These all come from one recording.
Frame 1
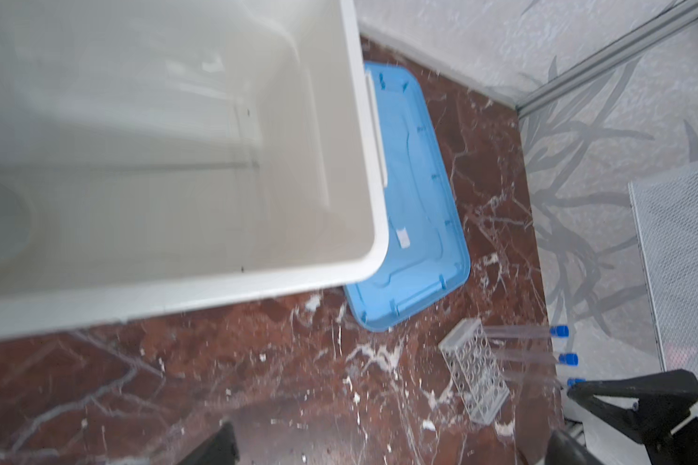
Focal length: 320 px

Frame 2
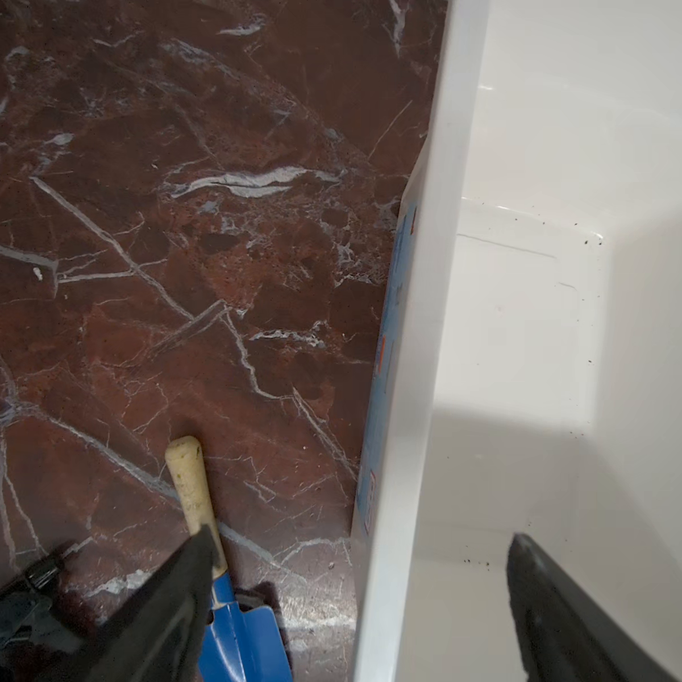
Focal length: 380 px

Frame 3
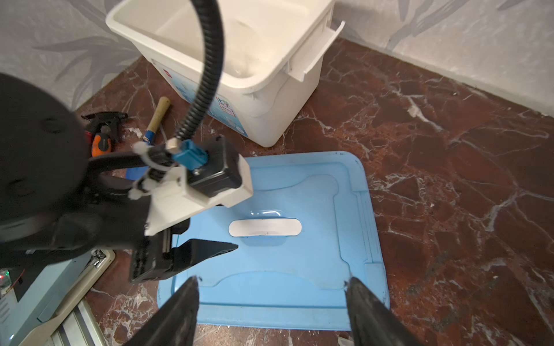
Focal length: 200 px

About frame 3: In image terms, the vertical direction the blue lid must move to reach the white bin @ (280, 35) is up.
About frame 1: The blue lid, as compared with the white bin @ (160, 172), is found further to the right in the image.
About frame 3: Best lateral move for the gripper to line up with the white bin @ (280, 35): right.
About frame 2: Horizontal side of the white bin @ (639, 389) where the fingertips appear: left
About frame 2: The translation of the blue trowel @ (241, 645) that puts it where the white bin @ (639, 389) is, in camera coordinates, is 287 millimetres right, 165 millimetres up and 14 millimetres forward.
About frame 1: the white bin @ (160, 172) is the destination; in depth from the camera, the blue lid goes closer
